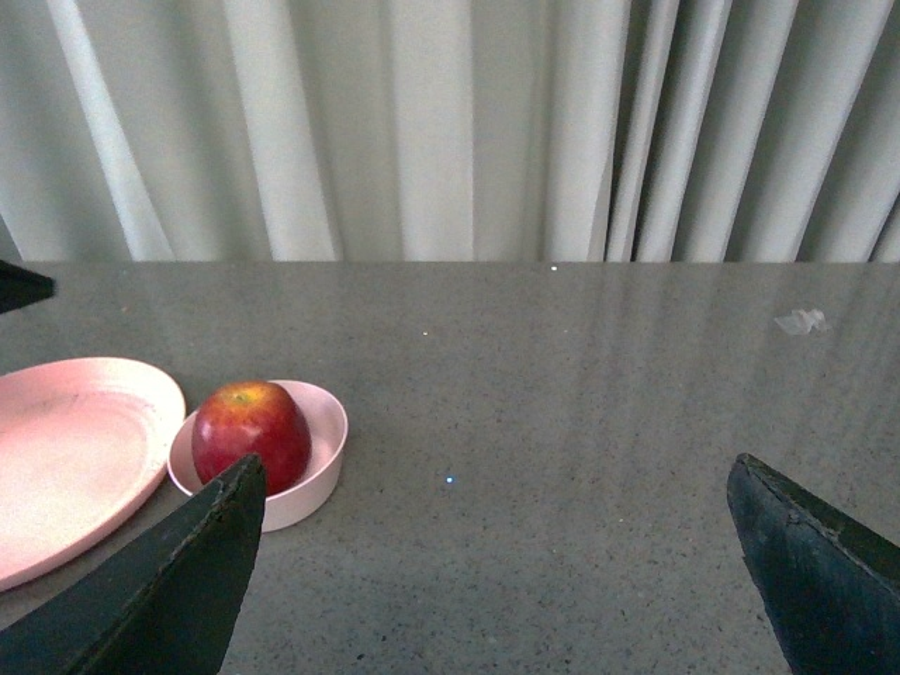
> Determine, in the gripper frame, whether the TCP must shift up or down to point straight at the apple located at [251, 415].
Move the gripper down.
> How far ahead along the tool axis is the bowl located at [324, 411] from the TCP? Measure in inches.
10.3 inches along the approach axis.
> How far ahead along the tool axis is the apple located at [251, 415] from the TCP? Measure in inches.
8.2 inches along the approach axis.
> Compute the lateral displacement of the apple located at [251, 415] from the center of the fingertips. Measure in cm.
That's 13.5 centimetres to the left.
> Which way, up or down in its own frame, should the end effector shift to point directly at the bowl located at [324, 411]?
It's down.
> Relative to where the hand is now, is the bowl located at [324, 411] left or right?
Should be left.
